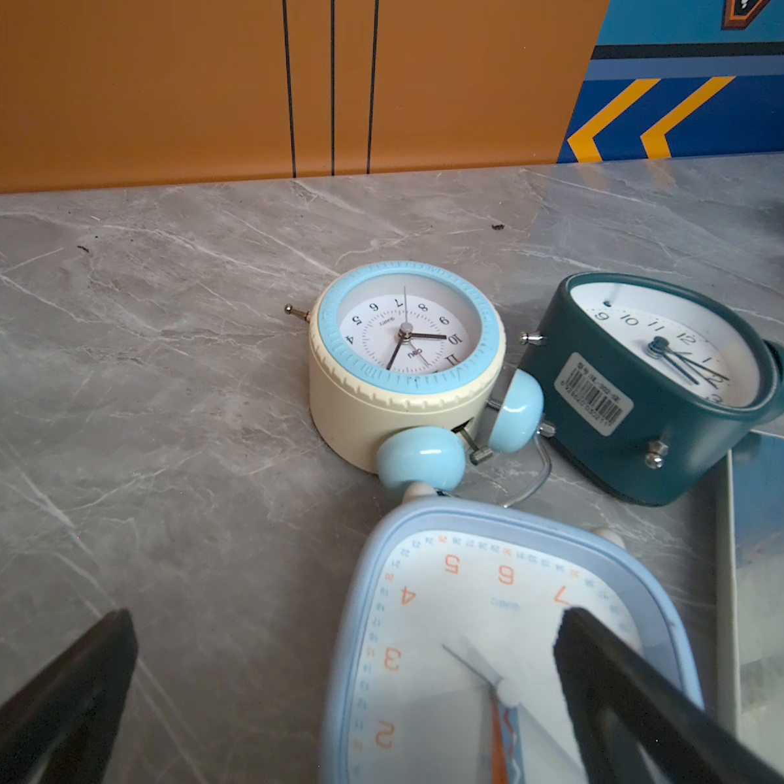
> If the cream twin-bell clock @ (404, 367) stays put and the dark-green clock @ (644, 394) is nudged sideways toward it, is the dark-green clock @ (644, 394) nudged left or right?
left
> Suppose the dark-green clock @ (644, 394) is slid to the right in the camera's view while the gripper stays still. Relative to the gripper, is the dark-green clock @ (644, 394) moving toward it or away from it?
away from it
